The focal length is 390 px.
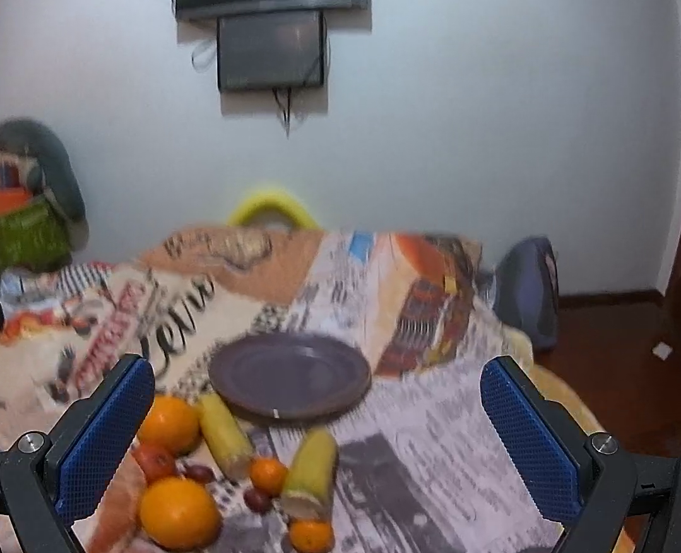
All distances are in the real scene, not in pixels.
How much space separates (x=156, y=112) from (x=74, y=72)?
1.603 ft

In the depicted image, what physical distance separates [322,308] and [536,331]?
42.88 inches

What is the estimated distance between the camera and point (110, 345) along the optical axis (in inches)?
18.51

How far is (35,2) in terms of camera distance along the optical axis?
105.9 cm

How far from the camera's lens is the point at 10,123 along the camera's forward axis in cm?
117.3

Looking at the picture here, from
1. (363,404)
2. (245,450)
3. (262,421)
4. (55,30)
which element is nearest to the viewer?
(245,450)

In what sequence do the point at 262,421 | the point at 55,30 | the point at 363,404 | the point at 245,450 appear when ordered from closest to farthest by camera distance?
the point at 245,450, the point at 262,421, the point at 363,404, the point at 55,30

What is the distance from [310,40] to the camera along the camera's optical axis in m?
1.18

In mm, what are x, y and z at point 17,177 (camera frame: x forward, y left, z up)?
(1189, 1354, 396)

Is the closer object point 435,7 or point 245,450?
point 245,450

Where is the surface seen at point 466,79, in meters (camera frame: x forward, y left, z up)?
(1.307, -0.497, 0.746)

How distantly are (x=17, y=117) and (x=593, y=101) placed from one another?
105.58 inches

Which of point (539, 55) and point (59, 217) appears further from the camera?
point (59, 217)

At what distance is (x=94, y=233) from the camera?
1.54 m

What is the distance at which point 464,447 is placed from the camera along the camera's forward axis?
0.36m

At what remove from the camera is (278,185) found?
4.847 feet

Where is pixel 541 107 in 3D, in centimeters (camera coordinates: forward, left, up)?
(134.3, -84.1, 67.4)

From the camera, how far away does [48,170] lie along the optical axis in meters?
1.27

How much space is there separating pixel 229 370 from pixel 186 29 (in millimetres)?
1393

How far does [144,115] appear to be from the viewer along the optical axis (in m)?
1.34

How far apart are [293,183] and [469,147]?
0.71 metres

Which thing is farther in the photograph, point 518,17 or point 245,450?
point 518,17

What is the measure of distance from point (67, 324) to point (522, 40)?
170.3 centimetres
